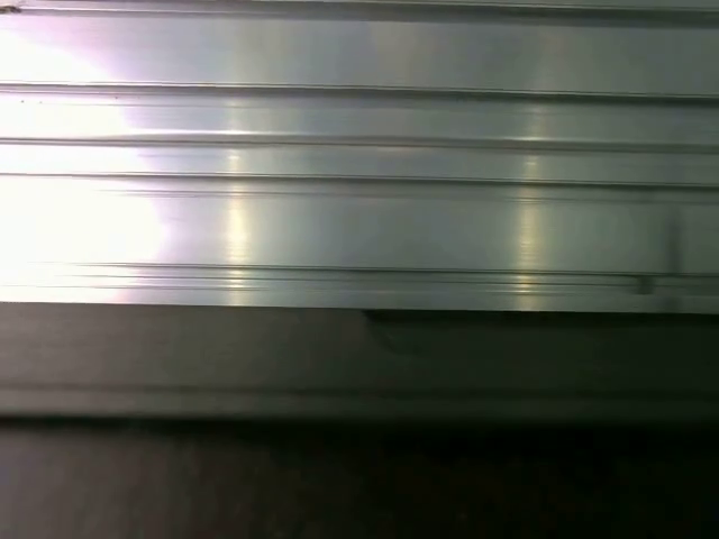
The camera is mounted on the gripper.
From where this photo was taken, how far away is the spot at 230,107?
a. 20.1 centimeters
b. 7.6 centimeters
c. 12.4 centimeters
a
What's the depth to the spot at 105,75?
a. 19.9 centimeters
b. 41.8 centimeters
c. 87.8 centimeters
a
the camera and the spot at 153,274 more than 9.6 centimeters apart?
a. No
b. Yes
b
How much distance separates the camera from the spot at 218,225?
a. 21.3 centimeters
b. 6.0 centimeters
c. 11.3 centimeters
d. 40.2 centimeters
a
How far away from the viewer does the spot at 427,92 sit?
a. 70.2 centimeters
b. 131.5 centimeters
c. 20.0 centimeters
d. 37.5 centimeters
c
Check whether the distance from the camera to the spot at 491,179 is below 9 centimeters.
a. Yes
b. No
b
